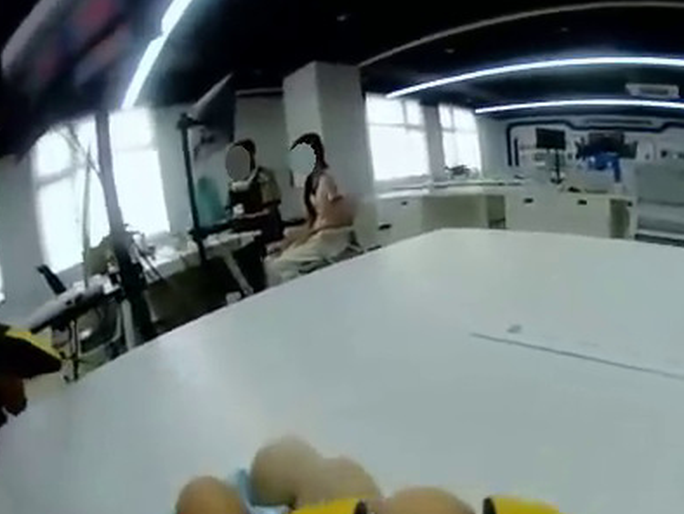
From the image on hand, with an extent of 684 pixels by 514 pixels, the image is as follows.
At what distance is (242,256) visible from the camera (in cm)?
215.9

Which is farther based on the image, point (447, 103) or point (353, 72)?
point (447, 103)

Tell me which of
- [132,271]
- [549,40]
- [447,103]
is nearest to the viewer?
[132,271]

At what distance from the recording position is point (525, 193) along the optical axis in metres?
2.286

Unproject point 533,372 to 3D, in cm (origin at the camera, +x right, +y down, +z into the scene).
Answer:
(15.4, 9.1, 25.5)

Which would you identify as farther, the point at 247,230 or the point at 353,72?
the point at 353,72

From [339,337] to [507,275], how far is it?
294 millimetres

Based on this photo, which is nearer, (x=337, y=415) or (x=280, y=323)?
(x=337, y=415)

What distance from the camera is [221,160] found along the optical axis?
5.442 feet

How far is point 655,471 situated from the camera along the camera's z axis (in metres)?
0.119

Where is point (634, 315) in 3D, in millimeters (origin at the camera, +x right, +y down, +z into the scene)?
(322, 51, 307)

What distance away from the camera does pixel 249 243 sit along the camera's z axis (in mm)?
2187

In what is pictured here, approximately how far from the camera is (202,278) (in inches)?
78.34

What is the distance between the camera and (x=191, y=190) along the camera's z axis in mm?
1721

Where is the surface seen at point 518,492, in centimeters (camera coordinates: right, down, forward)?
(8.9, 12.3, 14.5)

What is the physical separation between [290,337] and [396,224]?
2962mm

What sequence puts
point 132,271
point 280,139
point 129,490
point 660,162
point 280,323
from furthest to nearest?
point 280,139
point 660,162
point 132,271
point 280,323
point 129,490

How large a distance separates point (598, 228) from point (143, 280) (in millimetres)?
2357

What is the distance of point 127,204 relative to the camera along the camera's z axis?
3834 millimetres

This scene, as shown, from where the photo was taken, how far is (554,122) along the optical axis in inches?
222.56

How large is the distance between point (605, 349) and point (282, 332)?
372 mm

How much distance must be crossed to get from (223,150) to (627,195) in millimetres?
2266

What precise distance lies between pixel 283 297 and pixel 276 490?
473 millimetres
